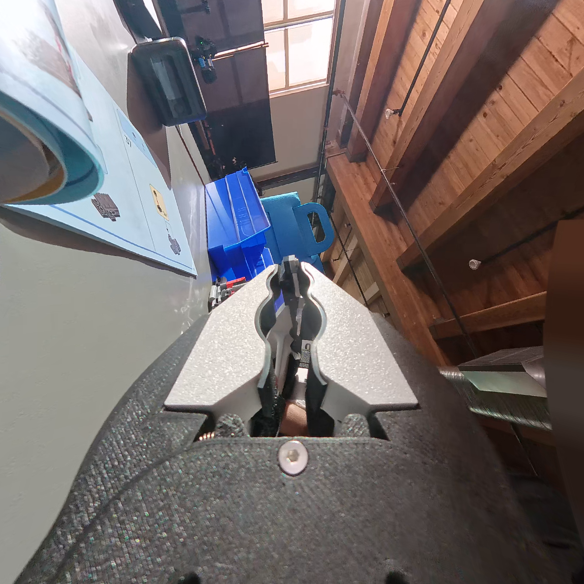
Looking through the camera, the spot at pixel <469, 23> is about 6.8 ft away.
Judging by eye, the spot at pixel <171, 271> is 0.7 ft from the camera.
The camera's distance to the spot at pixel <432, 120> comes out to 9.5 ft.
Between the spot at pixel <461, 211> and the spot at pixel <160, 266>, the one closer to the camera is the spot at pixel <160, 266>.
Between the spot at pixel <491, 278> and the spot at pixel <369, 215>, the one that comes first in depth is the spot at pixel <491, 278>.
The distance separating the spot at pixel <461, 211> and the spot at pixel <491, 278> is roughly 3.0 ft.
